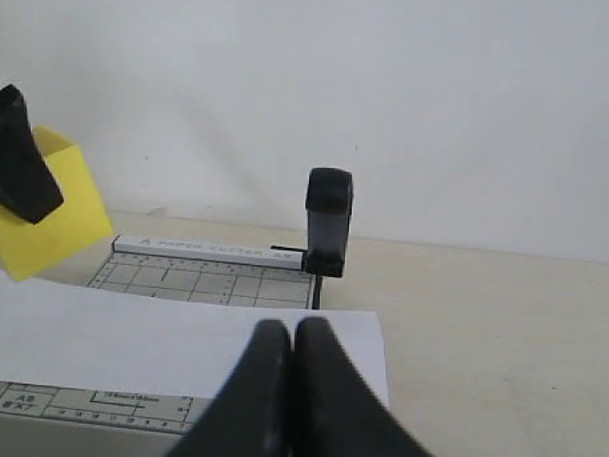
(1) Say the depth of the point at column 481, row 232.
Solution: ~68.5 cm
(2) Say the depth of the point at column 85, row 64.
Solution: ~64.8 cm
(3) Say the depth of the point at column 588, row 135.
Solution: ~62.5 cm
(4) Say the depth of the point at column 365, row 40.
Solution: ~60.6 cm
